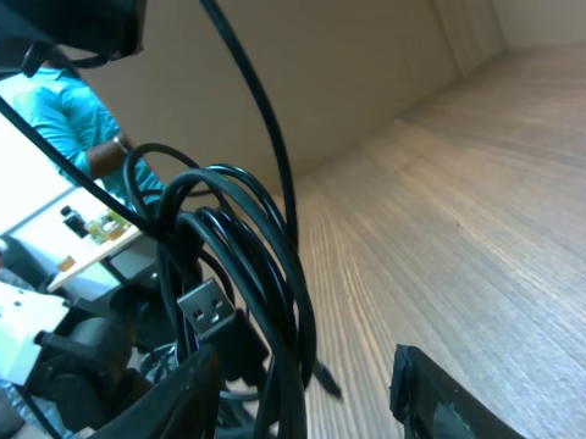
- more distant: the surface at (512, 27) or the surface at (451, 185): The surface at (512, 27)
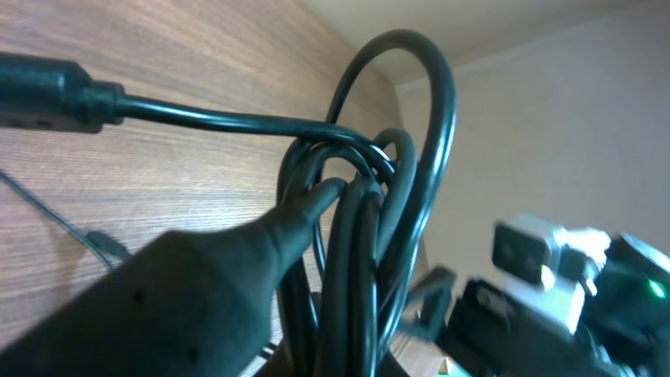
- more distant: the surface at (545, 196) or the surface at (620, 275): The surface at (545, 196)
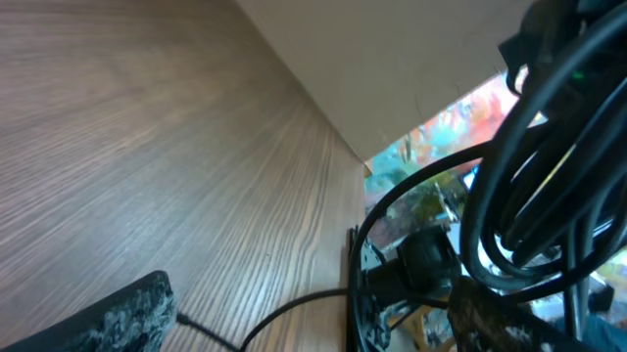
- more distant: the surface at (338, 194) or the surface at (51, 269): The surface at (338, 194)
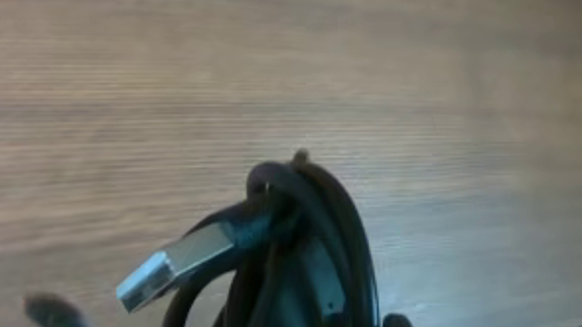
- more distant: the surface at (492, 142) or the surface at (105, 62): The surface at (492, 142)
